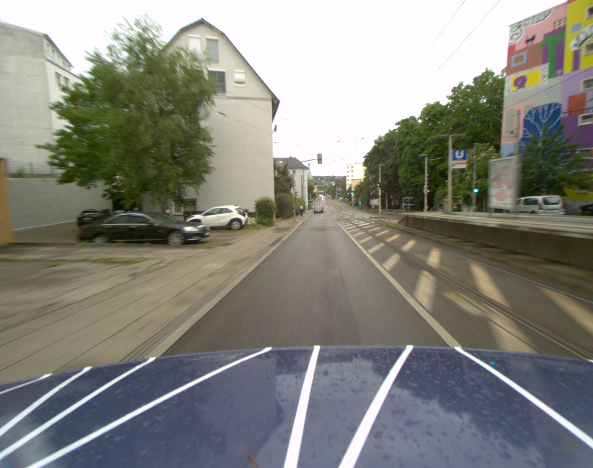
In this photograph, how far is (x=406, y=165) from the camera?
42275 millimetres

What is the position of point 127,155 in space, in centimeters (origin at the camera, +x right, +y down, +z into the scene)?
(-920, -434, 1551)

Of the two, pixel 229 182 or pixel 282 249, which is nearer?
pixel 282 249

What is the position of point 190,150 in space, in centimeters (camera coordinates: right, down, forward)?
(-707, -566, 1868)

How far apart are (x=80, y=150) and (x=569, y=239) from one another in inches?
872

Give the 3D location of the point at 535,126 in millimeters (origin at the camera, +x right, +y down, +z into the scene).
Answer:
(21824, -9760, 22561)

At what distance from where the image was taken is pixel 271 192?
82.5 ft

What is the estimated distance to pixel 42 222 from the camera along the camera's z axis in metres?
24.5

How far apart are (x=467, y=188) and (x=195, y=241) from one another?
2610 centimetres

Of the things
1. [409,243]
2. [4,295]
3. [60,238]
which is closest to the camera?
[4,295]

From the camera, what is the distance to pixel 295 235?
15.1 metres

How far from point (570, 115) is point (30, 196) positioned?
44.2m

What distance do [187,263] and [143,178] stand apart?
13.3 metres

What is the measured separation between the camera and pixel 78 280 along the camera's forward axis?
659 cm

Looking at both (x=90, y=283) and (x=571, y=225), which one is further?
(x=90, y=283)

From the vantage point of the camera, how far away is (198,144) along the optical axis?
1919cm

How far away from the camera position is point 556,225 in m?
4.95

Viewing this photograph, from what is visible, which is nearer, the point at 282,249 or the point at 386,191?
the point at 282,249

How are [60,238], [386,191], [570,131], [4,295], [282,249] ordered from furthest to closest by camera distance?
[386,191] > [570,131] > [60,238] > [282,249] > [4,295]

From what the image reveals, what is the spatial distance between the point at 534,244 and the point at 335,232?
747cm

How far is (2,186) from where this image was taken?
10994mm

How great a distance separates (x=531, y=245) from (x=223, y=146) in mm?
22658

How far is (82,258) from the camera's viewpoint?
9071 millimetres
